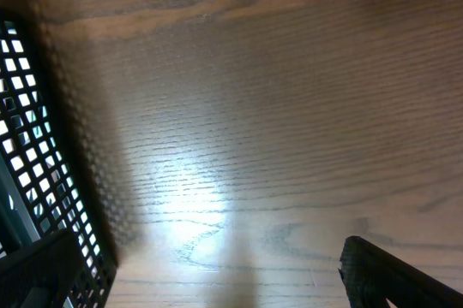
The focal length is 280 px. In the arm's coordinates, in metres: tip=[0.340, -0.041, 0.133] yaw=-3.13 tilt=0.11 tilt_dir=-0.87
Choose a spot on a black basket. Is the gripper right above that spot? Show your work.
Black basket: at (6, 133)
Where the gripper would land: (221, 135)
Gap right in the image ≈ -0.135 m
Gap up in the image ≈ 0.018 m
Image right, in the arm's axes = (cos(yaw), sin(yaw)) = (cos(-3.13), sin(-3.13)) = (-1.000, -0.012)
Image up, in the arm's axes = (-sin(yaw), cos(yaw)) = (0.012, -1.000)
Move = gap right × image right + gap up × image up = -0.135 × (-1.000, -0.012) + 0.018 × (0.012, -1.000) = (0.135, -0.016) m
New position = tip + move = (0.340, -0.041) + (0.135, -0.016) = (0.475, -0.057) m
Length of the move = √(0.135² + (-0.016)²) = 0.136 m
Lined up (within 0.02 m)? 0.136 ≥ 0.02, so no
